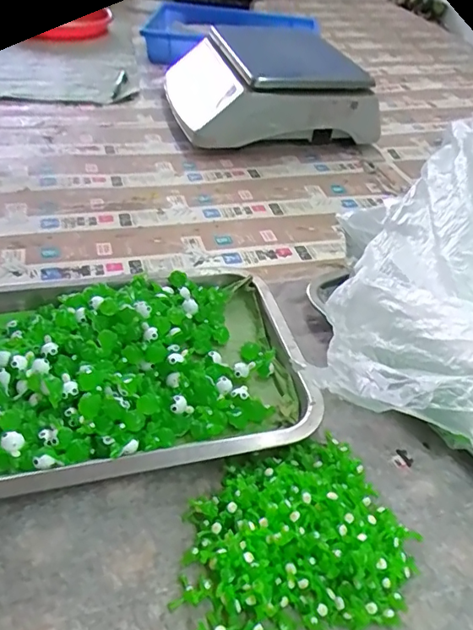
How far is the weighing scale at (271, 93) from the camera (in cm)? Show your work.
Opposite edges: (164, 85), (375, 85)
Real size ≈ 35.3 cm
Size in the image = 375 - 164 = 211 px
Focal length ≈ 510 px
Depth = focal length · real size / size in the image = 510 · 35.3 / 211 = 85.3 cm
